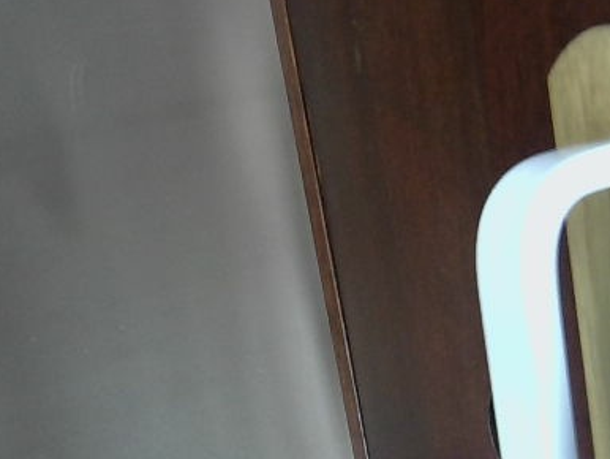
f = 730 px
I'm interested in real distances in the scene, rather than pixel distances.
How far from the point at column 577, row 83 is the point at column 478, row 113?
4 cm

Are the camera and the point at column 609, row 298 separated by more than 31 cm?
no

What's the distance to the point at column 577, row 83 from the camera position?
14 cm

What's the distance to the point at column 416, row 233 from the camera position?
22 cm

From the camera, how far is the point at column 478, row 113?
18 cm

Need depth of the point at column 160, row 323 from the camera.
26 cm

